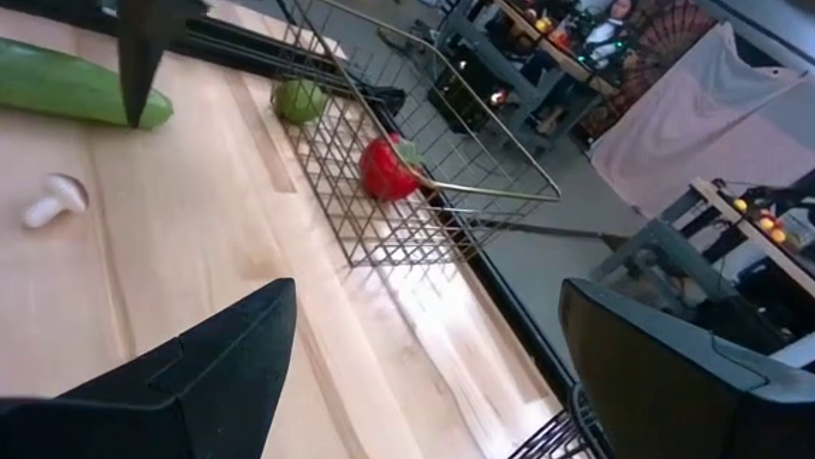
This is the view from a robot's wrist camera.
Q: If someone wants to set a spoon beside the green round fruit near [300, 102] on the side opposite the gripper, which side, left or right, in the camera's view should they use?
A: left
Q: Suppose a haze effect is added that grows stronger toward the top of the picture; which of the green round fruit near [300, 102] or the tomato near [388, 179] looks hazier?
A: the green round fruit
